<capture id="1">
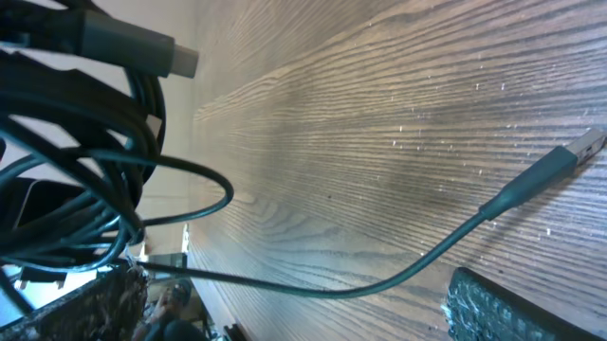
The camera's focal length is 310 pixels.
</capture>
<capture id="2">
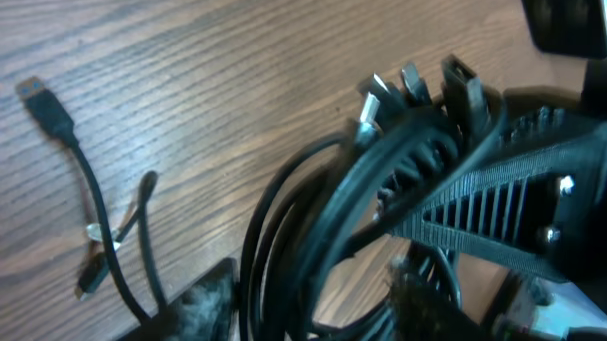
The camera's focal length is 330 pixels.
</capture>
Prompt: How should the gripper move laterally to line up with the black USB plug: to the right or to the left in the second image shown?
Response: Left.

